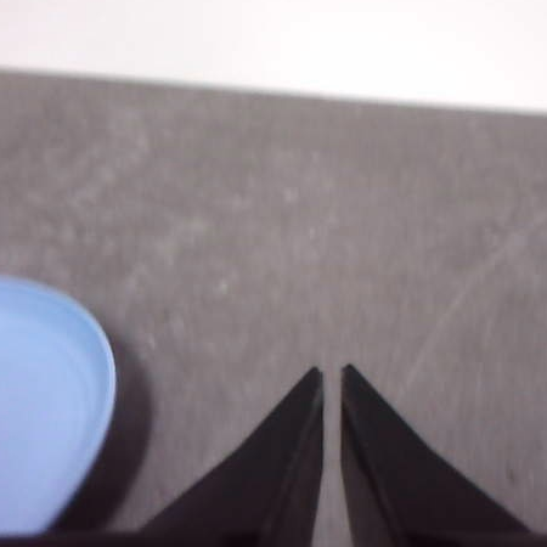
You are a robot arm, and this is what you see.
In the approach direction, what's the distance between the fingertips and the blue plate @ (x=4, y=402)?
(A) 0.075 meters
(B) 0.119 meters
(B) 0.119 meters
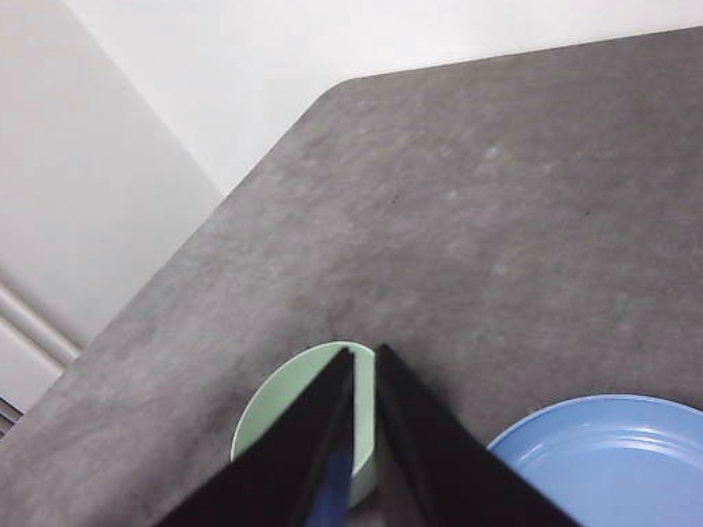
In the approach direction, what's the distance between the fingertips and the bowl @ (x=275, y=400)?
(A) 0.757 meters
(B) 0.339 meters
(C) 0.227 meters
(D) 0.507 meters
(B) 0.339 meters
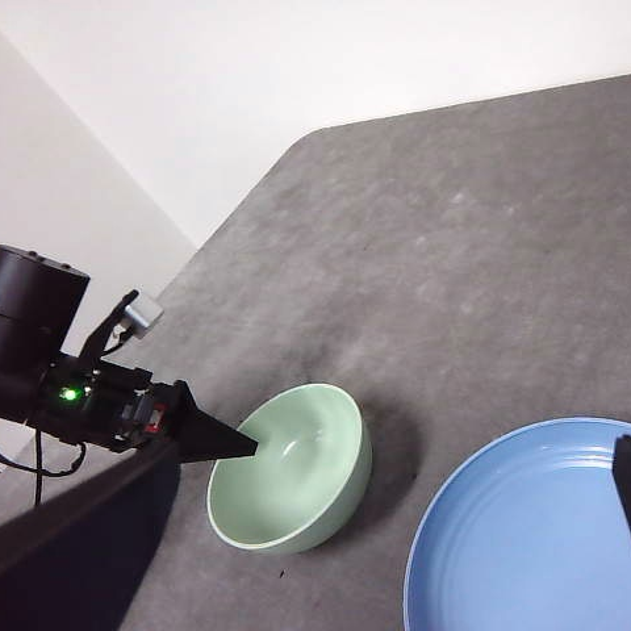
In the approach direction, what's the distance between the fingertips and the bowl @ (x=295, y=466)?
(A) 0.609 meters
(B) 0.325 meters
(B) 0.325 meters
